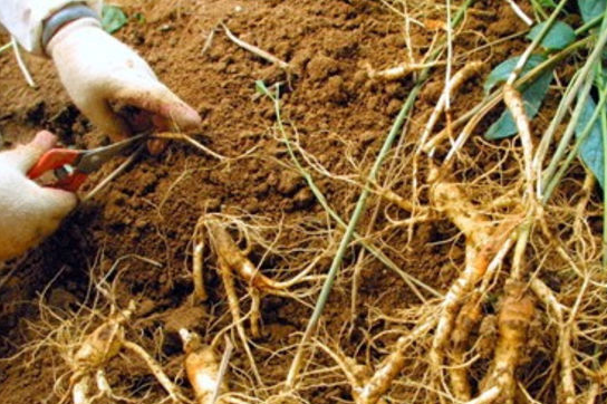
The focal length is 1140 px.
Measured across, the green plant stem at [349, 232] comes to 0.3 inches.
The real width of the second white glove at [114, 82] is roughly 3.4 inches.
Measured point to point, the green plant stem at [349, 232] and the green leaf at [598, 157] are 10.3 inches apart.
